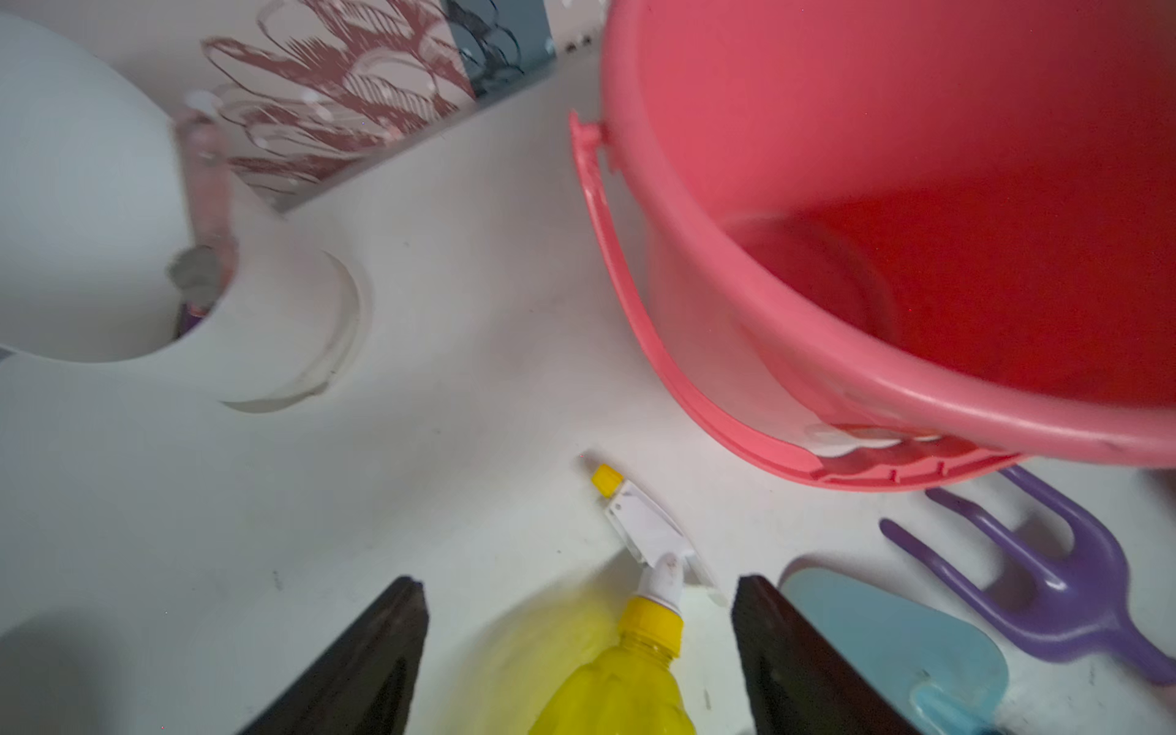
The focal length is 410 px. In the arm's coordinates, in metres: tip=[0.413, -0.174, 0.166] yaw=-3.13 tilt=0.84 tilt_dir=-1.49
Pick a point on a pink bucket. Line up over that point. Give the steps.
Pink bucket: at (826, 356)
Spot straight below the gripper: (602, 554)
Offset right in the picture ≈ 0.055 m
Offset up in the picture ≈ 0.044 m
Picture right, in the arm's axes = (cos(yaw), sin(yaw)) = (cos(-3.13), sin(-3.13)) = (-1.000, -0.012)
Picture up, in the arm's axes = (-sin(yaw), cos(yaw)) = (0.012, -1.000)
Move = offset right × picture right + offset up × picture up = 0.055 × (-1.000, -0.012) + 0.044 × (0.012, -1.000) = (-0.054, -0.045) m
Goal = tip + move = (0.413, -0.174) + (-0.054, -0.045) = (0.359, -0.219) m
Length of the move = √((-0.054)² + (-0.045)²) = 0.070 m
Lined up already (within 0.02 m)? 0.070 ≥ 0.02, so no
